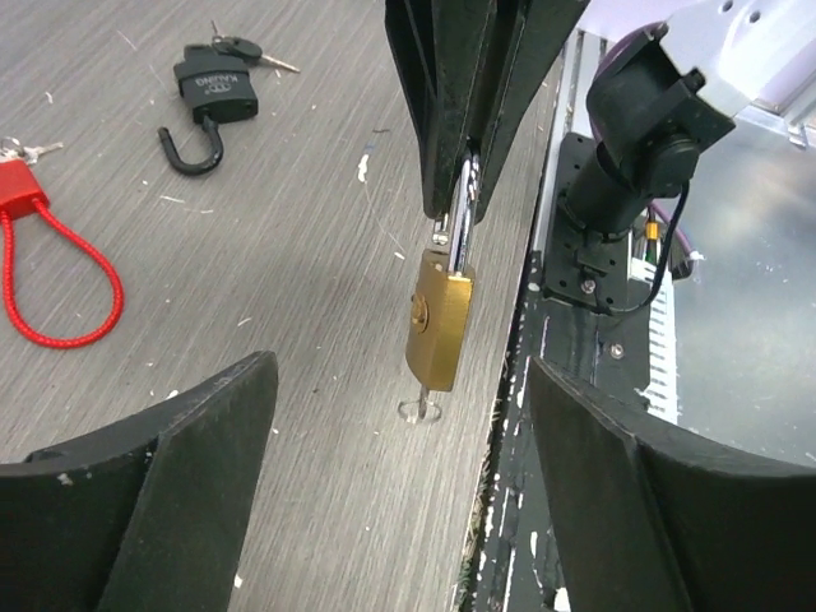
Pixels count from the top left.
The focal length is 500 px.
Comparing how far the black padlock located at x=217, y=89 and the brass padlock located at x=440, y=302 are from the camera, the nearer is the brass padlock.
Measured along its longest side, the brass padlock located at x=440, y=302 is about 4cm.
